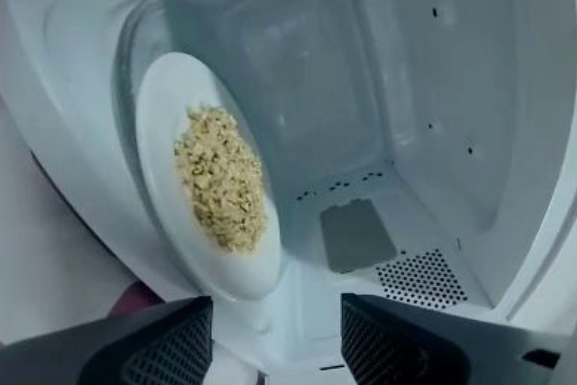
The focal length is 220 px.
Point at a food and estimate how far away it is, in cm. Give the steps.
Pixel: (221, 171)
Edge pixels: (197, 110), (251, 251)
Size in the image = √((251 − 197)² + (251 − 110)²) = 151 px
Real size ≈ 8.6 cm
Distance from the camera = focal length × real size ÷ size in the image = 220 × 8.6 ÷ 151 = 12.5 cm
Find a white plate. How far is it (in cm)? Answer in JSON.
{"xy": [178, 83], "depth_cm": 10.1}
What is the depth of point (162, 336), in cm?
5.5
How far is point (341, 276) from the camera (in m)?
0.20
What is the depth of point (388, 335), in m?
0.05
